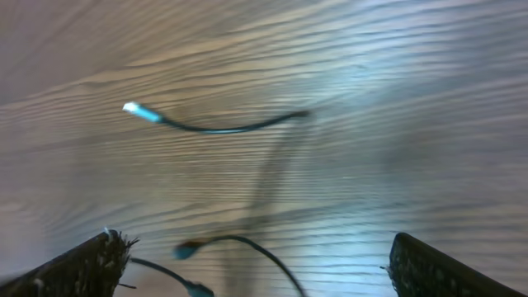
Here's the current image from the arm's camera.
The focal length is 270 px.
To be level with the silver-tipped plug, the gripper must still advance 0.225 m.
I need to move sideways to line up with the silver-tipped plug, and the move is 0.149 m to the left.
